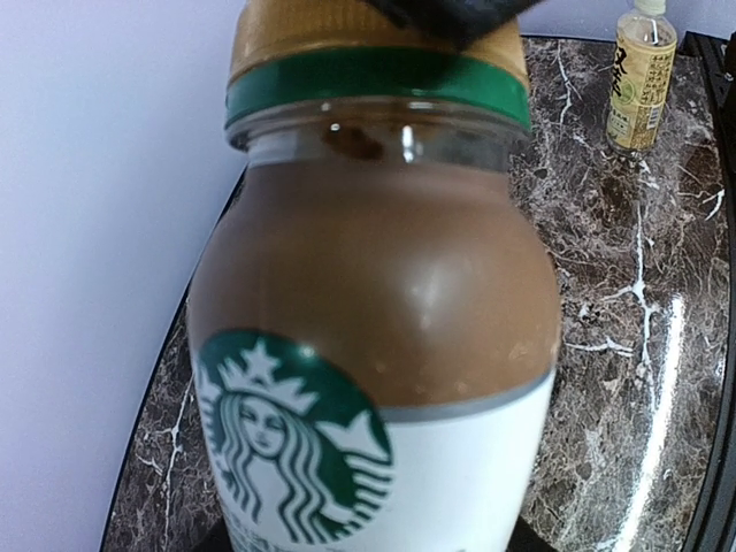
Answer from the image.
[request] what's the real distance pixel (677, 389) to pixel (215, 360)
[reply] I get 40.8 cm.
[request] Along the viewing direction, how far away is pixel (215, 360)?
[reply] Close to 5.3 cm.
[request] how about pixel (565, 220), is it farther than 91 cm from the camera
Write 1 for yes and 0 for no.
[reply] 0
[request] Which of these is closer to the viewer: pixel (677, 389) or pixel (621, 246)?
[reply] The nearer one is pixel (677, 389).
[request] Pixel (557, 200) is less than 30 cm from camera, true? Write 1 for yes and 0 for no.
[reply] 0
